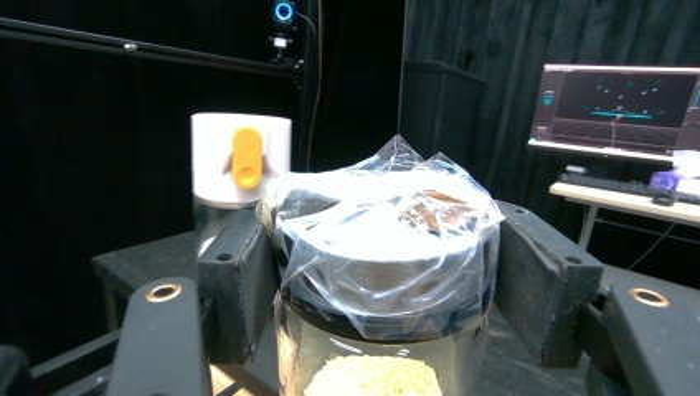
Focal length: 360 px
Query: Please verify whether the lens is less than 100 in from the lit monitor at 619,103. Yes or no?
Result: yes
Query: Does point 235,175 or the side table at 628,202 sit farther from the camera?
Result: the side table at 628,202
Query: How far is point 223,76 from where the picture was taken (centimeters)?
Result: approximately 119.4 cm
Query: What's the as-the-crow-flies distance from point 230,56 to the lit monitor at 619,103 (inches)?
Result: approximately 58.3 in
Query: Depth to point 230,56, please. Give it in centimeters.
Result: approximately 120.8 cm
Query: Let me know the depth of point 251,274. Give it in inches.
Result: approximately 2.9 in
